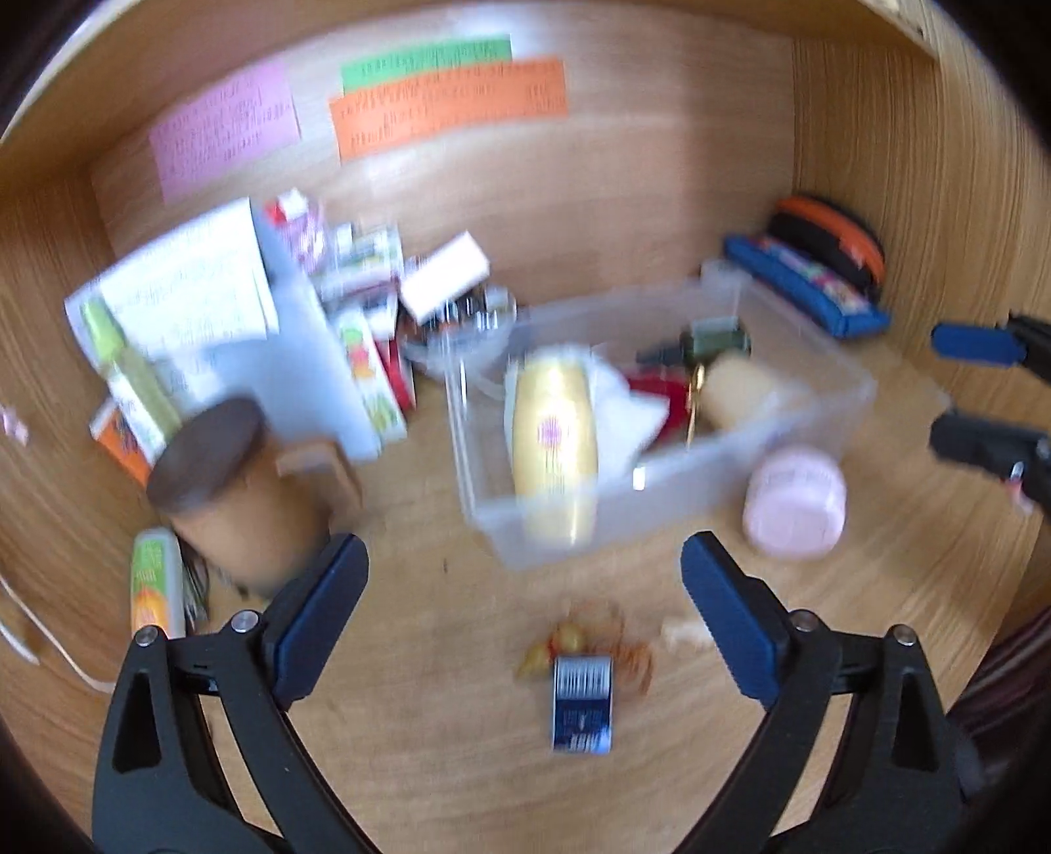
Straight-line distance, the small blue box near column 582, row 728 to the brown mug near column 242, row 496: 19.6 cm.
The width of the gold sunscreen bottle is 4.7 cm.
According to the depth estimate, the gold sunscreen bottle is 21.9 cm from the camera.
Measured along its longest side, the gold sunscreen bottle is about 10.4 cm.
